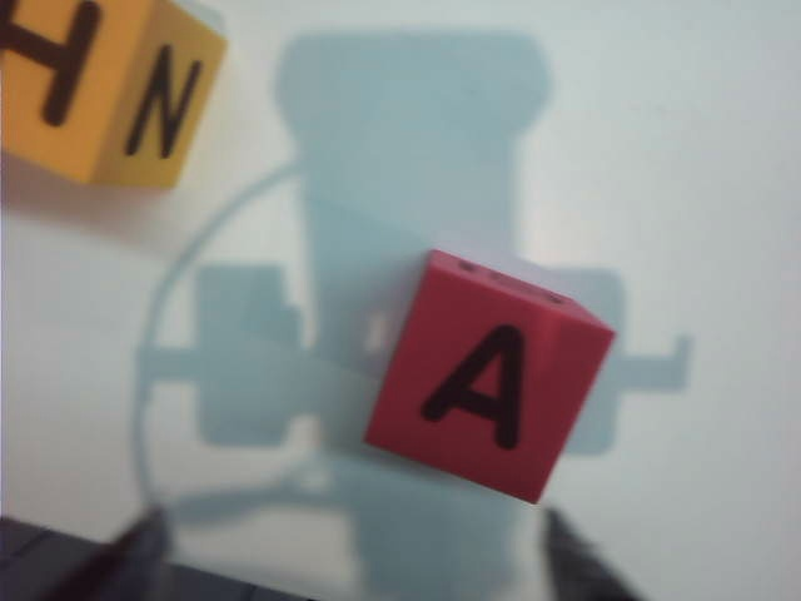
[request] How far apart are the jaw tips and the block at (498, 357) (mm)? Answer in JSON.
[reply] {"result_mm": 66}
